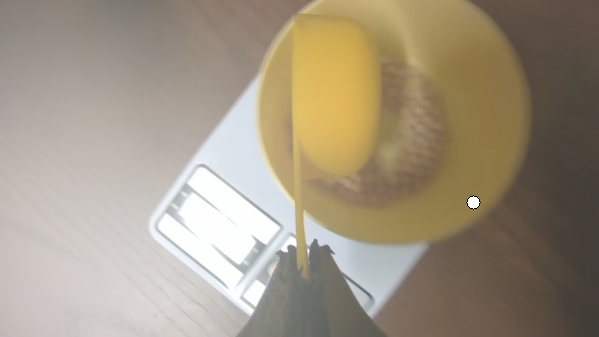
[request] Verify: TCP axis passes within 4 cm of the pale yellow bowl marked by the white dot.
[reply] Nope.
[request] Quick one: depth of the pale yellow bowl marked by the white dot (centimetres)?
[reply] 13.7
